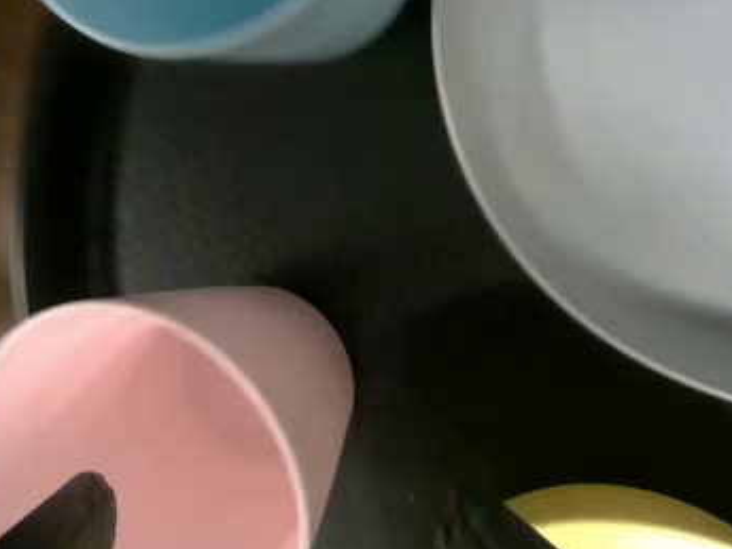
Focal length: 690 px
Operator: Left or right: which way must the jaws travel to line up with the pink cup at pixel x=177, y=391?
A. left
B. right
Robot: A. left
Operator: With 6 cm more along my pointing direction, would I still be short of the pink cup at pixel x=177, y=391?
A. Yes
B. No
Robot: A. Yes
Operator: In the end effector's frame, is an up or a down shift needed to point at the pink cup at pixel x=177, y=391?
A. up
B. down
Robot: B. down
